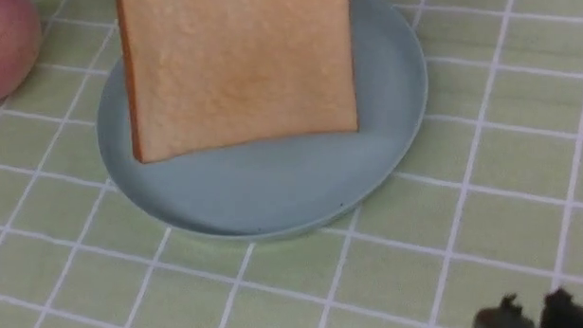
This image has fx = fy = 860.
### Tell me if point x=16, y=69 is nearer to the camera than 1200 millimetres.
yes

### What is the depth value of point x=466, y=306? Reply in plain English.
Point x=466, y=306 sits about 407 millimetres away.

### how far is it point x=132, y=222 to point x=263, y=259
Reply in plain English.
80 millimetres or so.

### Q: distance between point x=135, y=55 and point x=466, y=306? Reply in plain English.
Straight line: 191 millimetres.

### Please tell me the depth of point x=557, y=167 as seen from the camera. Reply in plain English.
That's 440 millimetres.

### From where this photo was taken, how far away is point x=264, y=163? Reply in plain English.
470 millimetres.

